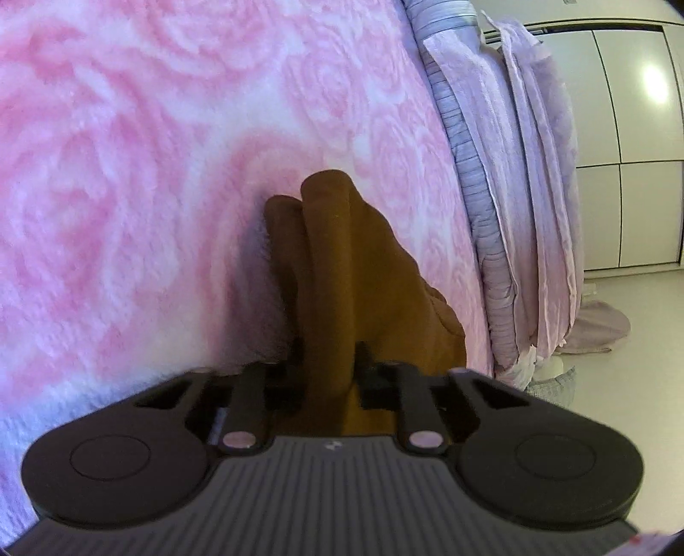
1. Compute the norm of the vector from point <113, 198> to point <510, 181>. I need it in inches.
22.6
2. How far is point <163, 523> from where the picture was taken, in inches?
1.4
3. Please determine how far apart point <442, 256> and point <68, 199> are. I need it in inches.
16.0
4. What's the distance to point <135, 70> from the camera position, in inches?
3.6
5. Which is at less depth: point <442, 256> or point <510, 181>?
point <442, 256>
6. In this photo, does point <327, 266> lie less than 2 inches from the point the shot was taken from? (Y/N)
N
7. At what distance from the camera does point <68, 199> appear, in inches?
2.9
8. Less than 8.2 inches from the camera: is that where point <113, 198> is? (Y/N)
Y
